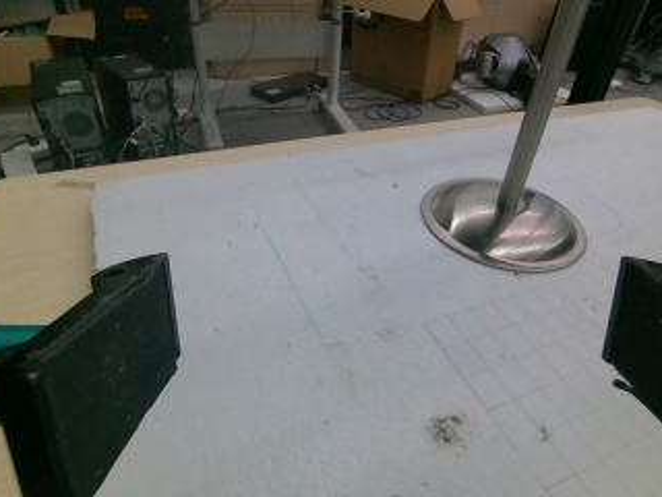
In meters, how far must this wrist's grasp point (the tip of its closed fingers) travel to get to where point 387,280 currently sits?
0.234

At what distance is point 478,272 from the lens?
35.5 centimetres

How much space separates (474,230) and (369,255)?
101 mm

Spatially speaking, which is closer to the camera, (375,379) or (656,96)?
(375,379)

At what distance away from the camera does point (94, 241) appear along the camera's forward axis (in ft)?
1.215

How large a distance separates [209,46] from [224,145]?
41.9 centimetres

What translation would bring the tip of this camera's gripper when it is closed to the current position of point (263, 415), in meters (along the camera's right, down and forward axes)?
(-0.051, 0.086, 0.140)

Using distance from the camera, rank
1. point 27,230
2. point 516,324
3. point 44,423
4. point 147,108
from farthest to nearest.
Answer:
point 147,108 → point 27,230 → point 516,324 → point 44,423

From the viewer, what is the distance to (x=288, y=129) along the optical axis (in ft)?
6.834

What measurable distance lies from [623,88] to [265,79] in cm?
228.3

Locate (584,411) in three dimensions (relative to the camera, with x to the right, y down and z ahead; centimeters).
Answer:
(15.1, 9.7, 26.0)

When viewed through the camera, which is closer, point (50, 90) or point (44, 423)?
point (44, 423)

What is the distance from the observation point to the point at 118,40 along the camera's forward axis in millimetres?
2448

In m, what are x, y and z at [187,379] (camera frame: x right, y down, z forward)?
(-0.085, 0.078, 0.270)

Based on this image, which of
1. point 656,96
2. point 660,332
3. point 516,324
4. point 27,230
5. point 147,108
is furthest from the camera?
point 656,96

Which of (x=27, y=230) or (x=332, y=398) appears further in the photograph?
(x=27, y=230)

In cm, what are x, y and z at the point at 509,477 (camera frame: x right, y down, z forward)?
(9.3, 11.9, 22.9)

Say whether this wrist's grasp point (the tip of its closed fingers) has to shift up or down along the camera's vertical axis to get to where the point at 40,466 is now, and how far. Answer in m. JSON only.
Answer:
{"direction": "down", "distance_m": 0.020}

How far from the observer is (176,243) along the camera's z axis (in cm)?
37.1

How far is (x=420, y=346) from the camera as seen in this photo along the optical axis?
0.295 metres

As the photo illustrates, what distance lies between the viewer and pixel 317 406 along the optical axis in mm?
259

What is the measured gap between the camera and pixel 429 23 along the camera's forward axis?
7.129 ft

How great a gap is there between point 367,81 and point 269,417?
2.568 meters

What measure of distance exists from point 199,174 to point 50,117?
3.955 feet

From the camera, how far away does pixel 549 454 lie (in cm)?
24.0

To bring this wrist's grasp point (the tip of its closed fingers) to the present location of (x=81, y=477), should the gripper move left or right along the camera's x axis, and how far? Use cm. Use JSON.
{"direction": "left", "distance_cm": 4.7}

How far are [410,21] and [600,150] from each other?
196.6 centimetres
